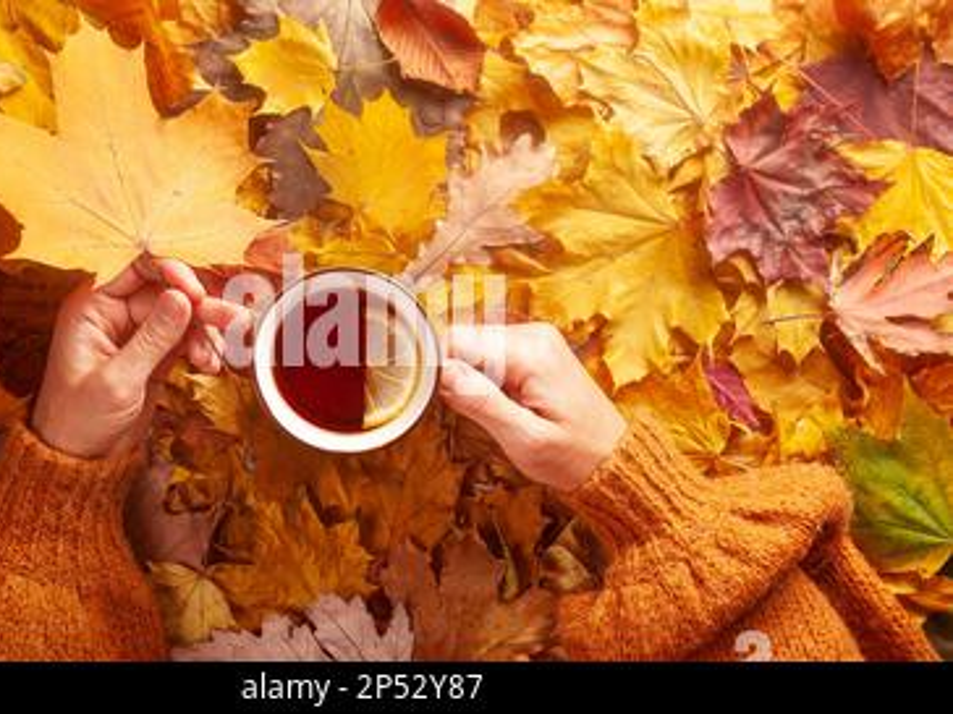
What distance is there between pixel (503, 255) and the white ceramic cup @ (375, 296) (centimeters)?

roughly 7 cm

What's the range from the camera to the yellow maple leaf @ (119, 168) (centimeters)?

roughly 103 cm

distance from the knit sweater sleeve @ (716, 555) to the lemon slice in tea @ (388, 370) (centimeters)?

roughly 18 cm

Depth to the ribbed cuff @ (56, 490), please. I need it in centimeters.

roughly 105 cm

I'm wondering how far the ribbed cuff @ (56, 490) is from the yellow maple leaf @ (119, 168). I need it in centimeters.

roughly 16 cm

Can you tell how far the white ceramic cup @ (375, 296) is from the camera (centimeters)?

roughly 104 cm

